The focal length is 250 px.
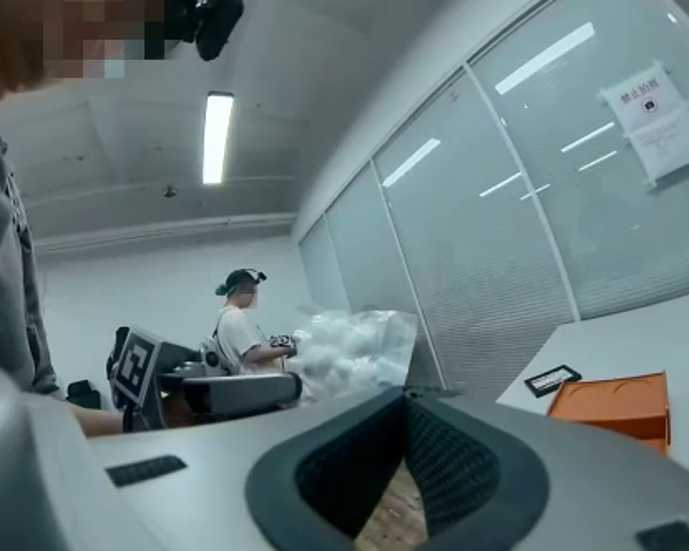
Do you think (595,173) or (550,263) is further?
(550,263)

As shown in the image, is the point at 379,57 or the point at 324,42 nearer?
the point at 379,57

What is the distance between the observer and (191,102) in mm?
2333

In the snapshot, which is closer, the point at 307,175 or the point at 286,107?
the point at 286,107

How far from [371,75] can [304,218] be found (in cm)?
205.9

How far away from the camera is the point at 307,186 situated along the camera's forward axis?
3283mm

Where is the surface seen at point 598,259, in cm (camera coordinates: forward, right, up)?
(76.5, 113.0, 5.9)

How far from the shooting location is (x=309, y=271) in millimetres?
3711

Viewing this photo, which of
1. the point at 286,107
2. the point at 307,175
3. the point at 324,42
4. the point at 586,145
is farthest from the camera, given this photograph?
the point at 307,175

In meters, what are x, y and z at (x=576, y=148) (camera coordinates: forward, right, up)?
(0.745, 1.033, 0.590)

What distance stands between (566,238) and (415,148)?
119.7 cm

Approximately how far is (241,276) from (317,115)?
2240 millimetres

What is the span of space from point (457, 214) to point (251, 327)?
1.45 m

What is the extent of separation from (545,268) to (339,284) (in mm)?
2242

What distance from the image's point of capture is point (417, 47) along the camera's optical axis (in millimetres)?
1387

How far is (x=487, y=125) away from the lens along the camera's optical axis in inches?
44.20

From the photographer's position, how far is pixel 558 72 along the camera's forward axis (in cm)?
69.8

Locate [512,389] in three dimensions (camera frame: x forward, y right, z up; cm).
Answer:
(64.8, 51.8, -37.9)

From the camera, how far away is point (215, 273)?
355.1 cm

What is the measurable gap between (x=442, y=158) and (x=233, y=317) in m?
1.66

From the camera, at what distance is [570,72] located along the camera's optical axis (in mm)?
652

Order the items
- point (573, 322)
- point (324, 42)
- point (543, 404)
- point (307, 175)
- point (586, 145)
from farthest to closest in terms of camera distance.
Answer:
point (307, 175)
point (324, 42)
point (573, 322)
point (586, 145)
point (543, 404)

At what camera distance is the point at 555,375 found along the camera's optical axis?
1.865 ft
